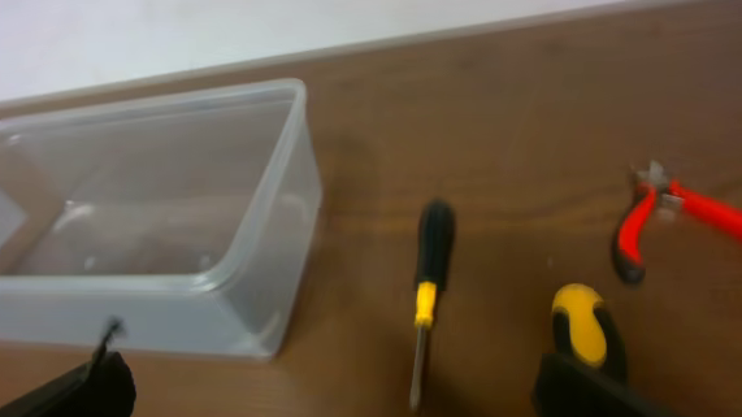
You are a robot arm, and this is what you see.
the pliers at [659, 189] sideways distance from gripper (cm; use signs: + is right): +22
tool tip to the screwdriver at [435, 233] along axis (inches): 8
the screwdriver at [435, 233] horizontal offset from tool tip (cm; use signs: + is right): +7
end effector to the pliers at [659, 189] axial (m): 0.20
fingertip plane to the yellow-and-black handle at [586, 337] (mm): 93
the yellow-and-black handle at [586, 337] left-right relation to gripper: right
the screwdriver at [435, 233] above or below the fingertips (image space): above
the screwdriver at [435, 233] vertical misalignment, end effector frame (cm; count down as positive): +5
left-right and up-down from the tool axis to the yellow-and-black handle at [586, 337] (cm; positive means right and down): +12, +6
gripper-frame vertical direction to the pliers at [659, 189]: down
